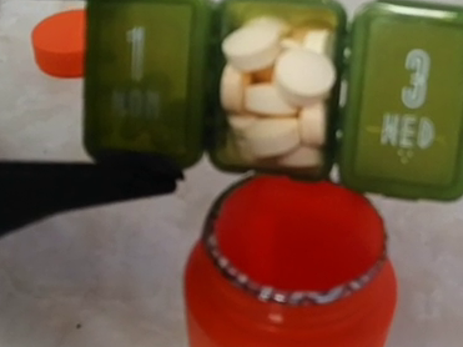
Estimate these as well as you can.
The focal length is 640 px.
Question: With respect to the camera, is the pill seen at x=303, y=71 moved farther or closer when it's brought to the orange cap seen at x=60, y=36? Format: JSON
Answer: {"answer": "farther"}

Question: As the image shows it, is the pill left or right of the orange cap seen at x=60, y=36? Format: JSON
Answer: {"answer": "right"}

Question: Toward which side of the frame must the orange bottle be moved to get to the orange cap seen at x=60, y=36? Say left or right. Format: JSON
Answer: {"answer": "left"}

Question: On the screen, which way vertically is the pill from the orange bottle? Up or down? Format: JSON
Answer: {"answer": "up"}

